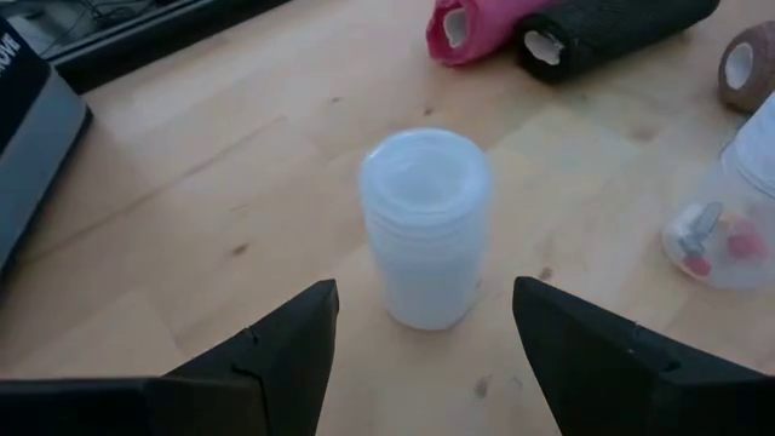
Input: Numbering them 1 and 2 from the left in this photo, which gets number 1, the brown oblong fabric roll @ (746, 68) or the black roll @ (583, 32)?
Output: The black roll.
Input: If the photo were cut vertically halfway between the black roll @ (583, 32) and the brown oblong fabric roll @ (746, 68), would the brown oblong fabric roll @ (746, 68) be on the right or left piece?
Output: Right.
